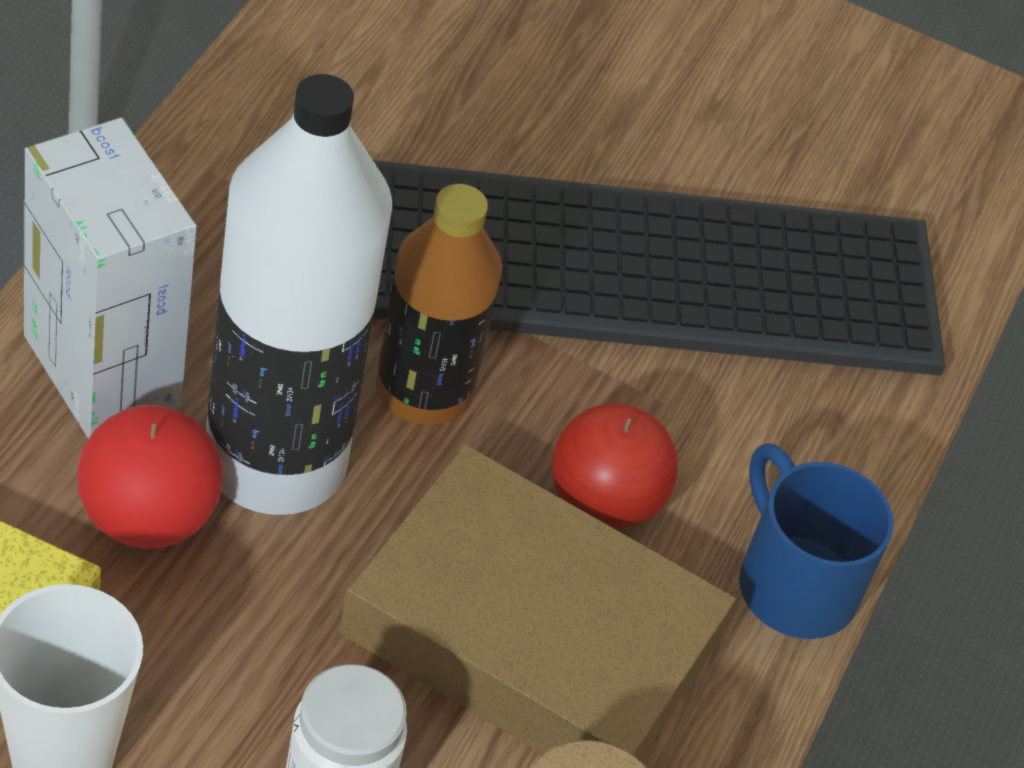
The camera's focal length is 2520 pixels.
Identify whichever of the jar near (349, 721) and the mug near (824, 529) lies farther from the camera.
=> the mug
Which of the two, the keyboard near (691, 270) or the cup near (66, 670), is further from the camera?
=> the keyboard
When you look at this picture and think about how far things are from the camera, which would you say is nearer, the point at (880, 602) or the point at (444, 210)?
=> the point at (444, 210)
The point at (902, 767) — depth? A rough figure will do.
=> 8 ft
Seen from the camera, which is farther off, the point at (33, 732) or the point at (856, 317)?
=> the point at (856, 317)
